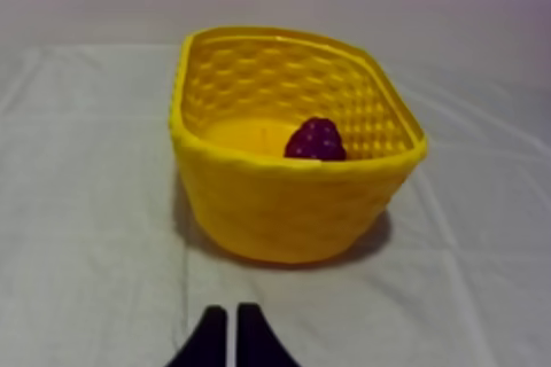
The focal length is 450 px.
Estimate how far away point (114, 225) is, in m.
0.352
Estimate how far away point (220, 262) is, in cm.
33.6
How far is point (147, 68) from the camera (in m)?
0.549
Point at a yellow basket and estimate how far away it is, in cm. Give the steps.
Pixel: (286, 210)
Edges: (171, 130), (415, 165)
Apparent size = √((415 − 171)² + (165 − 130)²) = 246 px
True size ≈ 15.6 cm
Depth = focal length × true size ÷ apparent size = 450 × 15.6 ÷ 246 = 28.5 cm
